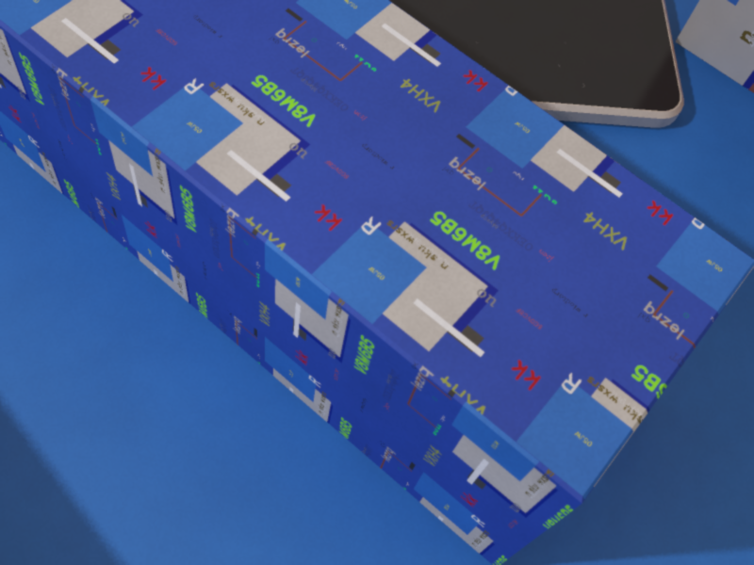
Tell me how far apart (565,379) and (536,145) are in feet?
0.190

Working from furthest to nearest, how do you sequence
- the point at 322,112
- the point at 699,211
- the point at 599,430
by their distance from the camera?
the point at 699,211
the point at 322,112
the point at 599,430

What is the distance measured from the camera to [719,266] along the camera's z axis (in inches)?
7.74

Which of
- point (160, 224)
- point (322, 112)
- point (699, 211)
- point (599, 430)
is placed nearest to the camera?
point (599, 430)

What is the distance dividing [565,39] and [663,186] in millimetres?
63

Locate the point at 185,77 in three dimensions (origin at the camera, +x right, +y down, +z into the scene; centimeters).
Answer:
(-4.4, -4.7, 20.4)

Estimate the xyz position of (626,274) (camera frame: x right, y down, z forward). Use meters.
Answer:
(0.054, -0.002, 0.193)

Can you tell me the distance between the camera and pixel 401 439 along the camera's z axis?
0.213 meters

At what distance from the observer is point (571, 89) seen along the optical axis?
30.0cm

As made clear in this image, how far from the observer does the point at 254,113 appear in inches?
7.93

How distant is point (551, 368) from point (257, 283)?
7.1cm

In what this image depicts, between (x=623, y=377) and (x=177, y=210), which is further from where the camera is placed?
(x=177, y=210)

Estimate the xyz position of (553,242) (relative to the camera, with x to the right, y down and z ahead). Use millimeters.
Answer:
(39, -9, 195)

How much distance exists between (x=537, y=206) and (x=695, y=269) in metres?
0.037

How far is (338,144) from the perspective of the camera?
7.88 inches

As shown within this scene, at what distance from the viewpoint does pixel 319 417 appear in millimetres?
246

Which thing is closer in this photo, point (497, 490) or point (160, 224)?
point (497, 490)

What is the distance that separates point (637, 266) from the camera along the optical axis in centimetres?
19.4

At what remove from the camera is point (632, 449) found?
0.827 feet

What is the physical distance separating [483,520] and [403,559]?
3.0 centimetres

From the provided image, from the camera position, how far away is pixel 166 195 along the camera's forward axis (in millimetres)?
208

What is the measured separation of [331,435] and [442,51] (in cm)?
10.6
